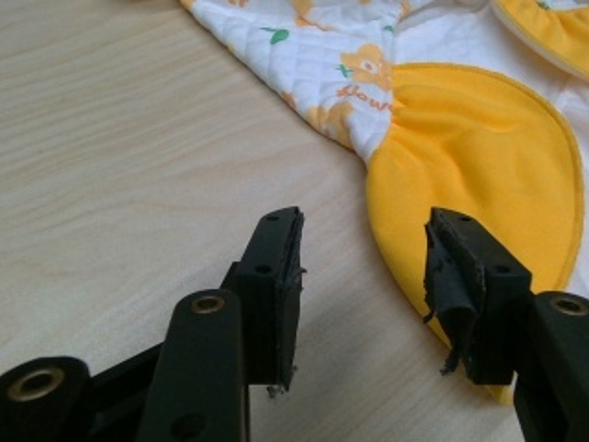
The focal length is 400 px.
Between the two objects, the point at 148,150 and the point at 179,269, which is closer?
the point at 179,269

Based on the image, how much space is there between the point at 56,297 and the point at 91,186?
41 mm

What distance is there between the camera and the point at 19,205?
14.3cm

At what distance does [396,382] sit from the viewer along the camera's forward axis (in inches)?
4.58

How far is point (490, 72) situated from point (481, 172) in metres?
0.061

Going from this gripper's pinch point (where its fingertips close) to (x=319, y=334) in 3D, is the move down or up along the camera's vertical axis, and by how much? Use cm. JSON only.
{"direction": "down", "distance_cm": 2.7}

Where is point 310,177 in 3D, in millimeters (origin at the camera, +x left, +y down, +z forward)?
(-6, -17, 155)

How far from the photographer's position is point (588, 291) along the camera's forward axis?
133 mm

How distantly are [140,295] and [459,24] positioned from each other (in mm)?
207

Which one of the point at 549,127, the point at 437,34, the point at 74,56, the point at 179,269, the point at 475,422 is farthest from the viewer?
the point at 437,34

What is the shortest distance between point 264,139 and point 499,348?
0.397 feet

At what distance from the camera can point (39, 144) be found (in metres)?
0.157

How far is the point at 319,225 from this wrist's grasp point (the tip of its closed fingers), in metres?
0.034

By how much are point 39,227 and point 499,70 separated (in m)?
0.210

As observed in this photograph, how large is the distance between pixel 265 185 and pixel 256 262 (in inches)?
3.08

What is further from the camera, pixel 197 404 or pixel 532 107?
pixel 532 107

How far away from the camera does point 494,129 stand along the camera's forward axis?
158mm

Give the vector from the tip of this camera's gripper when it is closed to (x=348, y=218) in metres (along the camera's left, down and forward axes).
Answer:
(0.000, -0.009, 0.034)

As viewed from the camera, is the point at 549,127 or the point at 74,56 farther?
the point at 74,56

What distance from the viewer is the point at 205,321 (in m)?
0.065

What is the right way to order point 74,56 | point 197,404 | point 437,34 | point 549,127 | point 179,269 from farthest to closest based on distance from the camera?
point 437,34, point 74,56, point 549,127, point 179,269, point 197,404

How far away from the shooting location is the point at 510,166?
147 mm

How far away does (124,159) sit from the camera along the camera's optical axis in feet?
0.509

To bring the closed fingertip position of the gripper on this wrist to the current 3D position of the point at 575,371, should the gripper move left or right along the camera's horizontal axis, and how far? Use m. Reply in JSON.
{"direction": "right", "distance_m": 0.018}

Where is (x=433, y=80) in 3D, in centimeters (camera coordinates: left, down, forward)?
(-6.4, -6.5, 17.8)

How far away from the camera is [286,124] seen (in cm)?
16.9

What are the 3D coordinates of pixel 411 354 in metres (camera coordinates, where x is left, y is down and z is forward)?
(-0.036, 0.041, 0.121)
